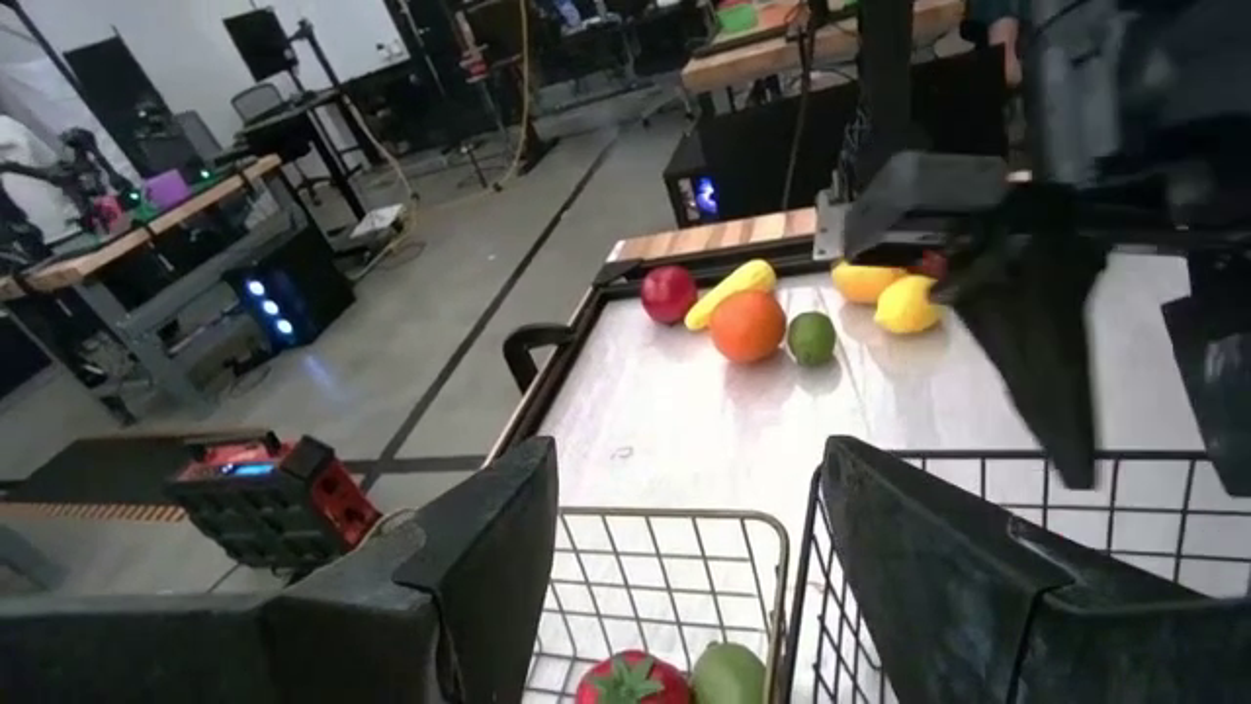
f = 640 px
How far does the orange fruit seen at (749, 319) lie from the point of view of this shot (mm)?
=> about 619 millimetres
how wide would u say the orange fruit seen at (749, 319) is
In mm, please.
=> about 74 millimetres
what depth is the yellow lemon seen at (905, 313) at
In mm, please.
=> about 595 millimetres
